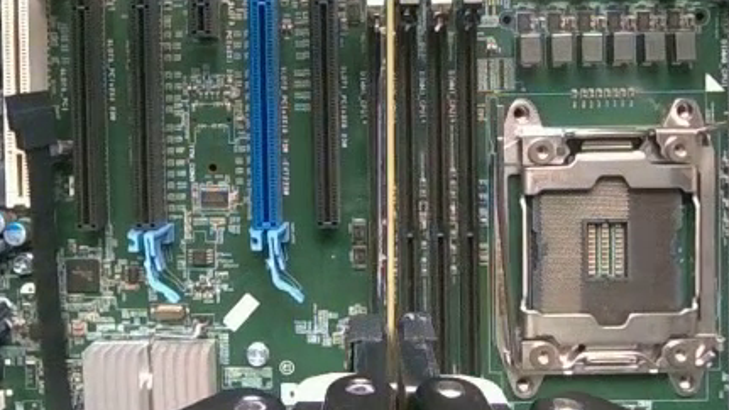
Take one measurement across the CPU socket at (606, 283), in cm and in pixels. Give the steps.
True size ~ 8.3 cm
Opposite edges: (605, 130), (607, 374)
Apparent size = sqrt((607 - 605)**2 + (374 - 130)**2) = 244 px
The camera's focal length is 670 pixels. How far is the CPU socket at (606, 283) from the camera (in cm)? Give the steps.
Depth = focal length * true size / apparent size = 670 * 8.3 / 244 = 22.8 cm
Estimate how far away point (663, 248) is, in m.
0.227
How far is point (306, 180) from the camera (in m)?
0.232
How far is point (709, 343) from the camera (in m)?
0.226
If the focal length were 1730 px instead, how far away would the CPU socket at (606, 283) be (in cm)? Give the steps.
Depth = focal length * true size / apparent size = 1730 * 8.3 / 244 = 58.8 cm
